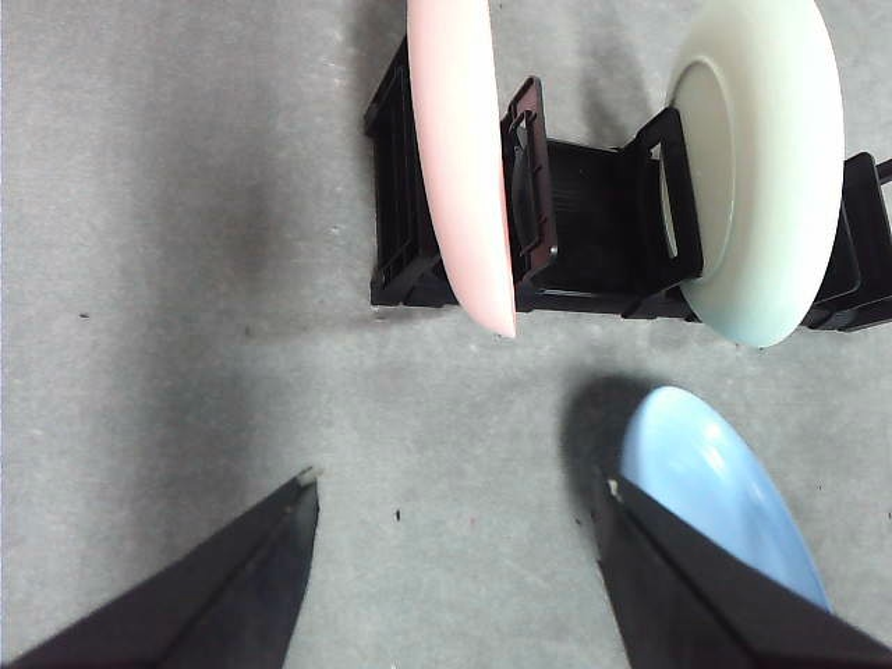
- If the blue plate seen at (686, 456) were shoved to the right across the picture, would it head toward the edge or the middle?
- The edge.
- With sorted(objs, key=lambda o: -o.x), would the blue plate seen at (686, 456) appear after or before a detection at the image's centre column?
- Before.
